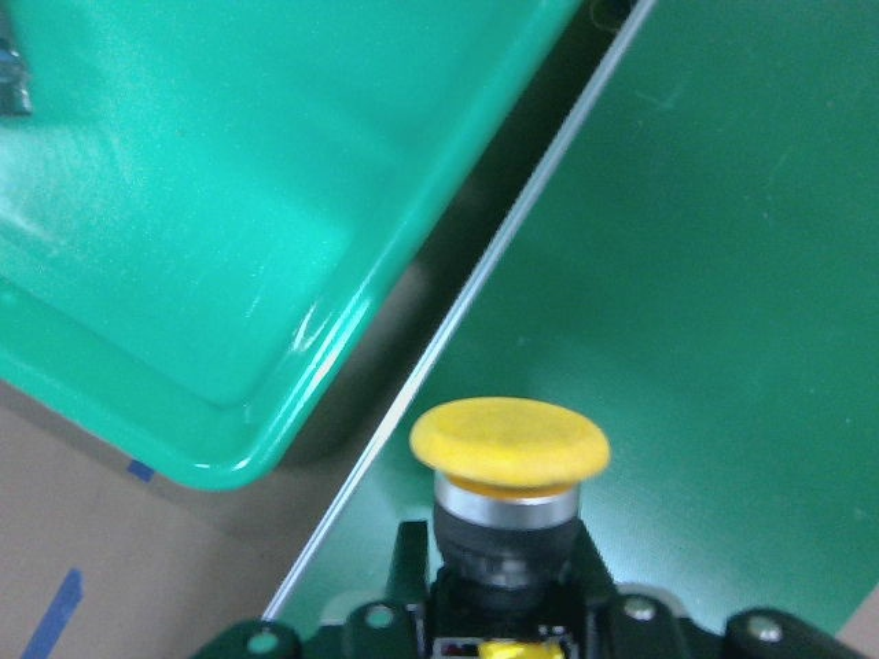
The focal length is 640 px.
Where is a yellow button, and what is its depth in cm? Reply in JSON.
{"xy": [499, 442], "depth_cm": 13.5}
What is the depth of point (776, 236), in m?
0.17
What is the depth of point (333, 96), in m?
0.22
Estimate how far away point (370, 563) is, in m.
0.19
